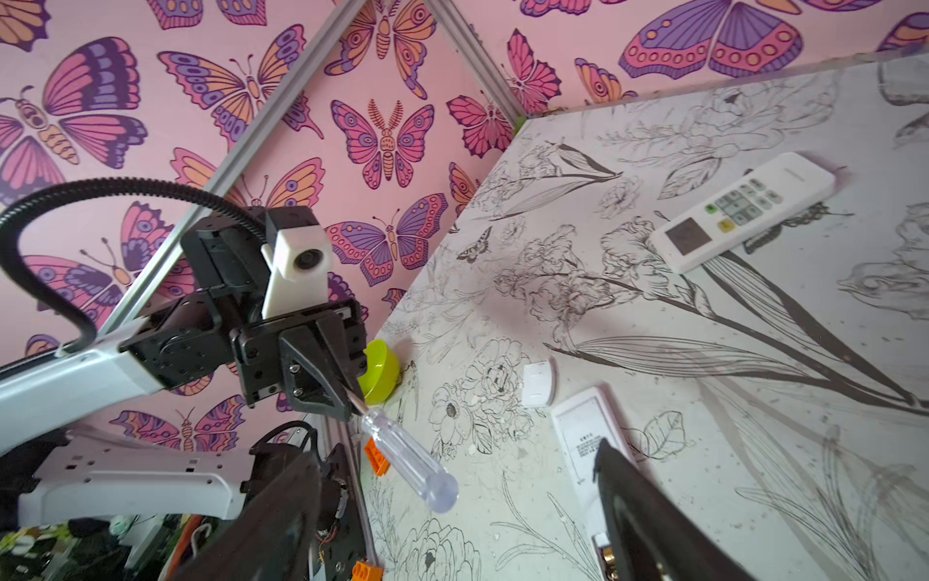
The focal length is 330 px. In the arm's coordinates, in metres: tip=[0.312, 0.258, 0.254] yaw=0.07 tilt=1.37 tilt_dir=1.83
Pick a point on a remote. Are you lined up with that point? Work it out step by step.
Remote: pixel (788, 184)
Going straight down, the gripper lands at: (696, 577)
Gap right in the image ~ 0.197 m
Gap up in the image ~ 0.225 m
Image right, in the arm's axes = (cos(yaw), sin(yaw)) = (cos(0.07), sin(0.07)) = (0.998, 0.070)
Image up, in the arm's axes = (-sin(yaw), cos(yaw)) = (-0.070, 0.998)
Move = gap right * image right + gap up * image up = 0.197 * (0.998, 0.070) + 0.225 * (-0.070, 0.998) = (0.181, 0.238) m
Target = tip + move = (0.312, 0.258) + (0.181, 0.238) = (0.493, 0.496) m
Length of the move = sqrt(0.181**2 + 0.238**2) = 0.299 m
Lined up (within 0.02 m)? 0.299 >= 0.02, so no
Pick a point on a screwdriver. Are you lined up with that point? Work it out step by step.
Screwdriver: pixel (408, 456)
Going straight down, the gripper lands at: (696, 577)
Gap right in the image ~ -0.063 m
Gap up in the image ~ 0.030 m
Image right, in the arm's axes = (cos(yaw), sin(yaw)) = (cos(0.07), sin(0.07)) = (0.998, 0.070)
Image up, in the arm's axes = (-sin(yaw), cos(yaw)) = (-0.070, 0.998)
Move = gap right * image right + gap up * image up = -0.063 * (0.998, 0.070) + 0.030 * (-0.070, 0.998) = (-0.065, 0.026) m
Target = tip + move = (0.312, 0.258) + (-0.065, 0.026) = (0.247, 0.284) m
Length of the move = sqrt((-0.065)**2 + 0.026**2) = 0.070 m
Lined up (within 0.02 m)? 0.070 >= 0.02, so no
